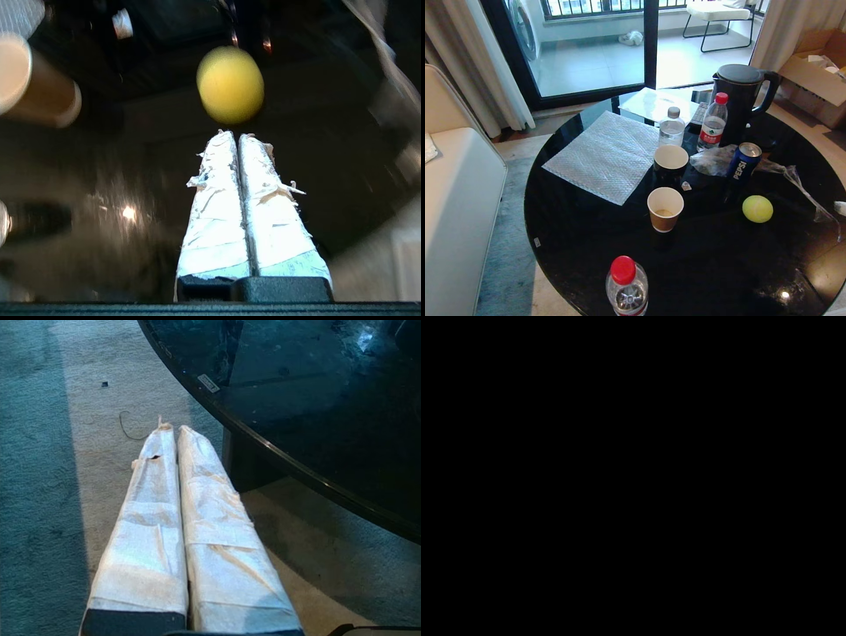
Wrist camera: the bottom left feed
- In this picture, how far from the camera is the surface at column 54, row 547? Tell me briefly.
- Depth: 72.9 cm.
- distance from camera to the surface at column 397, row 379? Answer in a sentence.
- It's 43.2 cm away.
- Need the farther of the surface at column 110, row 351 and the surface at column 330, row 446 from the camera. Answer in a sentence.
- That would be the surface at column 110, row 351.
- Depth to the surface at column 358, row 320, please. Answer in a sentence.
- The surface at column 358, row 320 sits about 47.5 cm away.
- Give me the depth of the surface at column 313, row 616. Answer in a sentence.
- That's 74.4 cm.
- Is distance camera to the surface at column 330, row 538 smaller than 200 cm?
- yes
